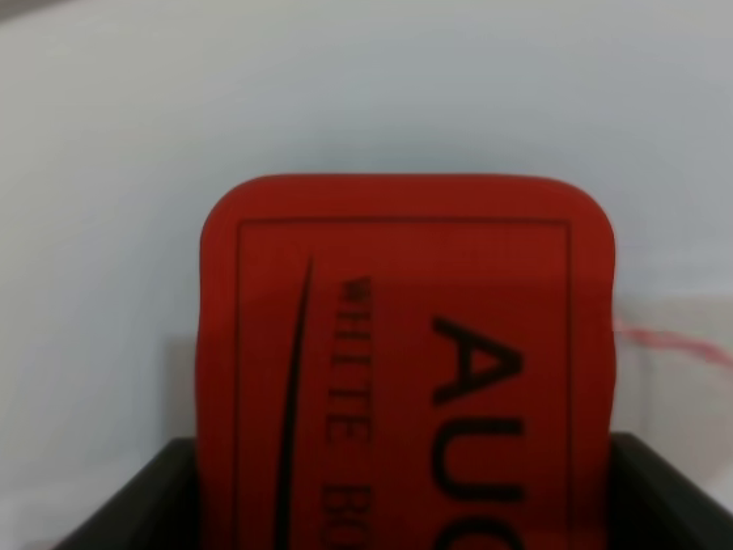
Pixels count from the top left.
i need the depth for the spot at (501, 316)
Answer in inches.
=> about 3.9 inches
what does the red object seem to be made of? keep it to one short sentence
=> it looks like it's made of plastic.
Are the camera and the spot at (449, 270) more than 5 inches apart? (Y/N)
=> N
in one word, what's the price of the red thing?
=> unknown
Between the spot at (501, 316) and the eraser at (402, 348), how far is it? Answer in inches.
=> about 0.5 inches
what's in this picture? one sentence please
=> a close-up of a red object with rounded corners and dark printed lettering, held between dark gripper fingers in front of a blurry whitish background.
